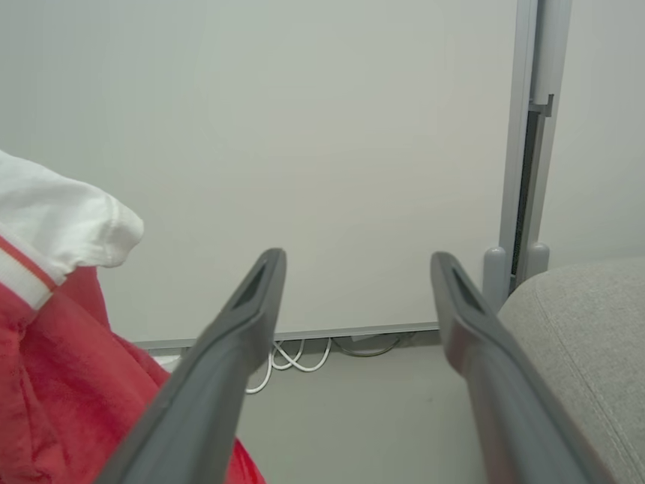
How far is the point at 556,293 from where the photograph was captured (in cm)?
35.5

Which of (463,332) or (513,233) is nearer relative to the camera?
(463,332)

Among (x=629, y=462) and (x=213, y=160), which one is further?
(x=213, y=160)

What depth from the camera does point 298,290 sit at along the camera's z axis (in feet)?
2.362

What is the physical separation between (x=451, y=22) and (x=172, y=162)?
0.484 meters

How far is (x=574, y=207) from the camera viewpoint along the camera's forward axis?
0.599 m

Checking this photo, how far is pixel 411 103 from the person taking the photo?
55.3 cm

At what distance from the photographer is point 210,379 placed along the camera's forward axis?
0.071m

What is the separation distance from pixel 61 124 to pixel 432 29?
59.6 cm

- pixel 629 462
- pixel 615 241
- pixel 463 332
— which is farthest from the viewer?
pixel 615 241

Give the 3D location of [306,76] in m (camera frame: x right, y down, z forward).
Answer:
(-0.024, -0.248, 0.553)

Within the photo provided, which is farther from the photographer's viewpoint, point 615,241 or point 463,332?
point 615,241

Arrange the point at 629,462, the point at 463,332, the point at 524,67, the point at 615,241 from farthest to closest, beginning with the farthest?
the point at 615,241 → the point at 524,67 → the point at 629,462 → the point at 463,332

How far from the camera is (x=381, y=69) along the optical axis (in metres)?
0.536

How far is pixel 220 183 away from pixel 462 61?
430 millimetres

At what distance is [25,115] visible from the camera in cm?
62.1

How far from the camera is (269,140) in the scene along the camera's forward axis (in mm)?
600

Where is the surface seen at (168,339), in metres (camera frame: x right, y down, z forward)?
(-0.321, 0.205, 0.803)

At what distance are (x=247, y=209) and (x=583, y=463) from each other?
0.637 meters

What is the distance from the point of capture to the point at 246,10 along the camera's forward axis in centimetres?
52.4

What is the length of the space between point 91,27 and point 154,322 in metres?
0.529

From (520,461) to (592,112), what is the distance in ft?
2.168

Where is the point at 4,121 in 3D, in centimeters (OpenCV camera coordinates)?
(-51.4, -19.5, 62.9)
